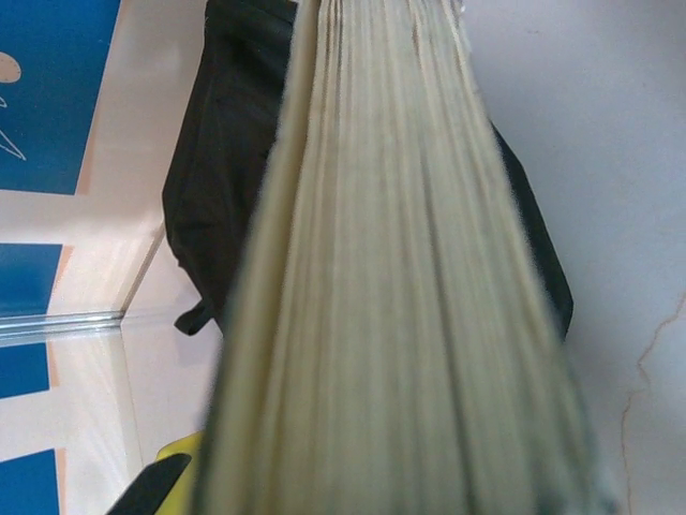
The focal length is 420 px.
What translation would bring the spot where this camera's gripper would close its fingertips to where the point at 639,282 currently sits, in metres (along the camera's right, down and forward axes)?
(0.138, -0.022, 0.101)

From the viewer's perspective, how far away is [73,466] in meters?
0.75

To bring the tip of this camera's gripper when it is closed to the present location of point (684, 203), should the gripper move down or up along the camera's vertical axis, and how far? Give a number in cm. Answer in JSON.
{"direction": "up", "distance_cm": 5.7}

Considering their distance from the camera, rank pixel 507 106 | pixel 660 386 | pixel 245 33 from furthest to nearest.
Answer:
pixel 245 33
pixel 507 106
pixel 660 386

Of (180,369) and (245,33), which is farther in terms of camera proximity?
(180,369)

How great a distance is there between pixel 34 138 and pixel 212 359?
0.34 metres

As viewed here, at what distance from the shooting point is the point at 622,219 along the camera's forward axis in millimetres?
200

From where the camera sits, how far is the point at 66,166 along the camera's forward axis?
0.54m

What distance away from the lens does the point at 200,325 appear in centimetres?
50.4

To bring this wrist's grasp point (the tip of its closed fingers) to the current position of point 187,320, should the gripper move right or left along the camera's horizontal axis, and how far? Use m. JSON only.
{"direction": "left", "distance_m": 0.185}

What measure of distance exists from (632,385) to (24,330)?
3.192 ft

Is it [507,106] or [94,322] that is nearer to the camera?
[507,106]

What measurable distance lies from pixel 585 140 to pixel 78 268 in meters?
0.78

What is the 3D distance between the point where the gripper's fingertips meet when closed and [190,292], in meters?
0.55

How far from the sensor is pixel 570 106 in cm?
21.8

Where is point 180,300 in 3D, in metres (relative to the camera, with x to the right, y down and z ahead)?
(-0.242, 0.065, 0.633)

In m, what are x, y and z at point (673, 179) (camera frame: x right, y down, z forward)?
(0.148, -0.035, 0.185)

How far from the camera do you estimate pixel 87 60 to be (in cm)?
43.3

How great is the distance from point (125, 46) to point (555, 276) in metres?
0.46

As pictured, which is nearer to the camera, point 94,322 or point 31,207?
point 31,207

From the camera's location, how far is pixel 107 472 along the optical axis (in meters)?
0.78

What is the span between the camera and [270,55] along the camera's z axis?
0.30 m

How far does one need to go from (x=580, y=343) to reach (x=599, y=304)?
0.02m

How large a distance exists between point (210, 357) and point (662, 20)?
0.54 m

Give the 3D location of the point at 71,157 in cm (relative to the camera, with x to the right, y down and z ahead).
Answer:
(-34.1, -12.7, 52.7)

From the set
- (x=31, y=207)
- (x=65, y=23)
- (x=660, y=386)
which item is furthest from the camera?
(x=31, y=207)

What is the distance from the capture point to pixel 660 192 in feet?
0.62
